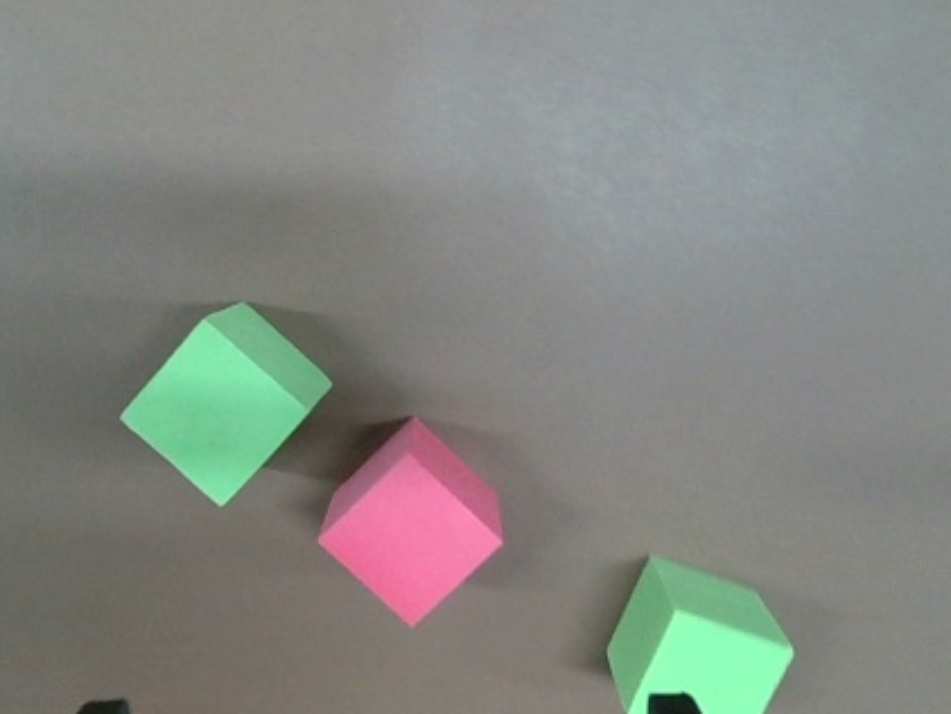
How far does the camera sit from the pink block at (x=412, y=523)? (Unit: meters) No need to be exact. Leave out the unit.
0.38
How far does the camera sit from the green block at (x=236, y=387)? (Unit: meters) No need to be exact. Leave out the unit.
0.37
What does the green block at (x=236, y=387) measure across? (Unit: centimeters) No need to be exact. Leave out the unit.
8
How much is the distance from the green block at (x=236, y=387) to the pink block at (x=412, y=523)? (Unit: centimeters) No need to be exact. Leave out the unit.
10
